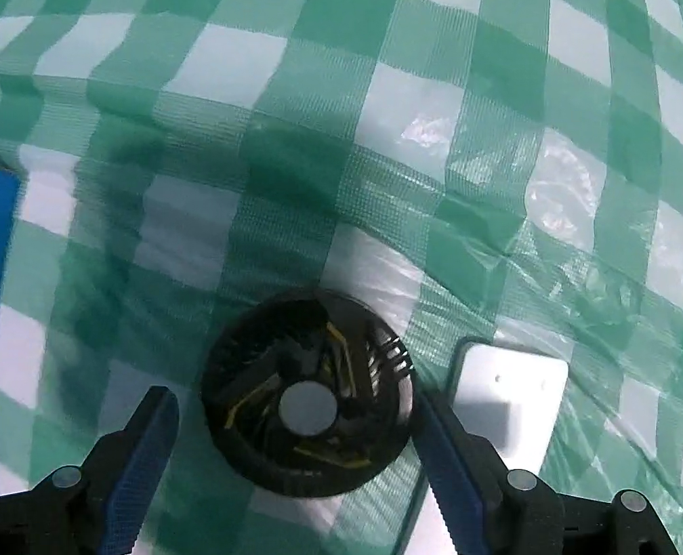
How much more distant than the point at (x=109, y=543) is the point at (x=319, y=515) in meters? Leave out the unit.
0.070
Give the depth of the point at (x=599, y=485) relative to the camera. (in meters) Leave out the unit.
0.128
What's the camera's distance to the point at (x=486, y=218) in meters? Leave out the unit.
0.126
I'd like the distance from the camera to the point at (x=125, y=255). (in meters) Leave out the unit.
0.124
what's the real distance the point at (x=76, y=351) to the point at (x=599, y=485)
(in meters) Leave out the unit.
0.203
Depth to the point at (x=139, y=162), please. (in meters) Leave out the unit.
0.123
